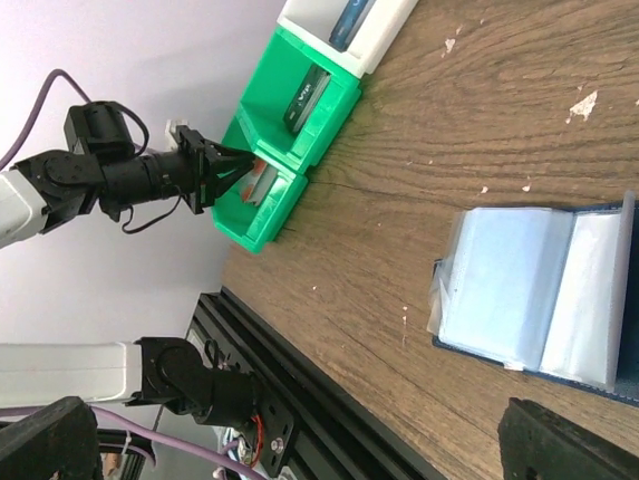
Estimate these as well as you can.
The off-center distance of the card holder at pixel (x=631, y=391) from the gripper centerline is 16.5 cm right.
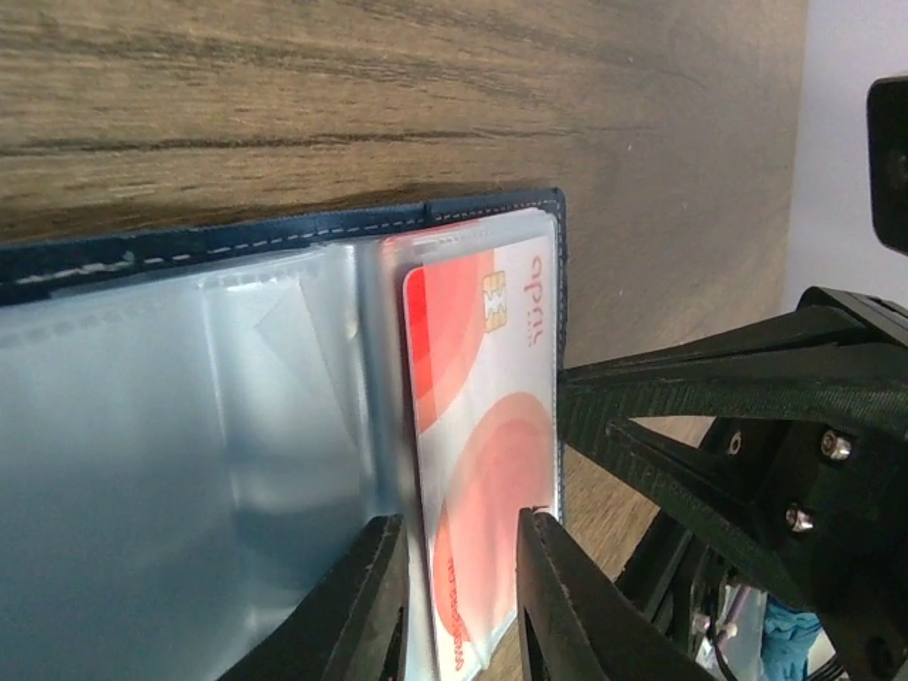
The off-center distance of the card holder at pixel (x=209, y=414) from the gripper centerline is 3.3 cm left.
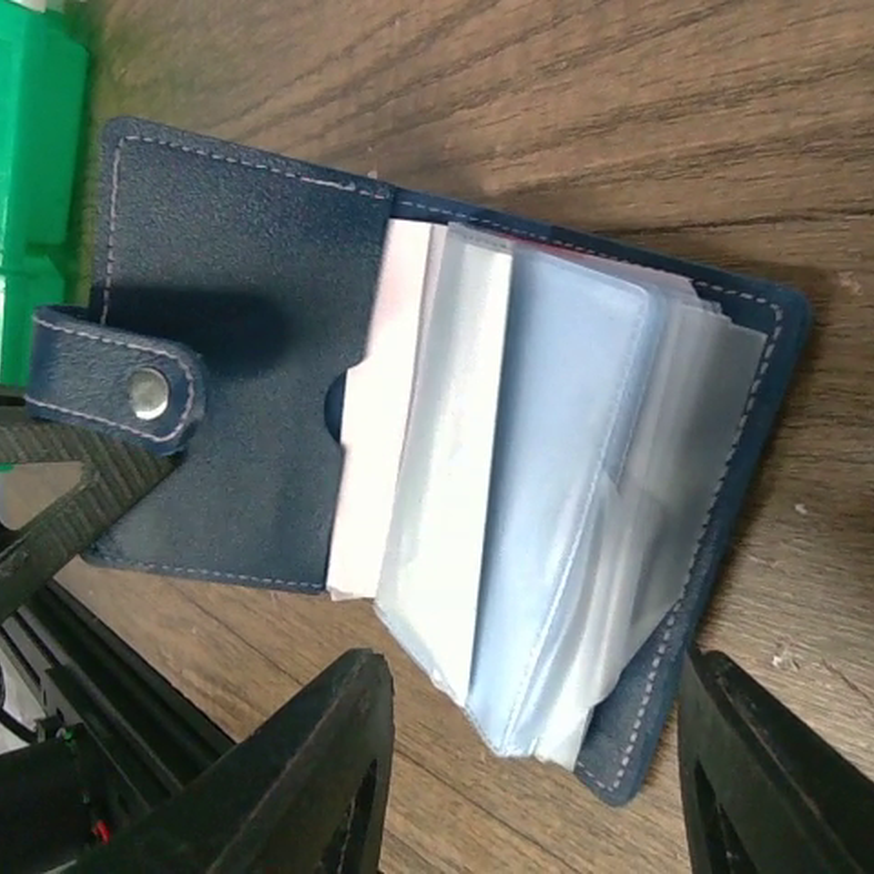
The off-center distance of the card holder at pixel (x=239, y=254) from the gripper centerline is 6.2 cm left.
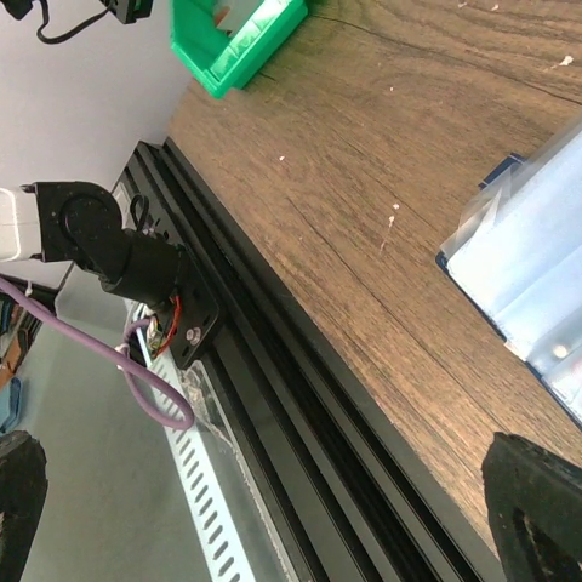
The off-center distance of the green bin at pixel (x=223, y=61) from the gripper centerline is 3.8 cm left.
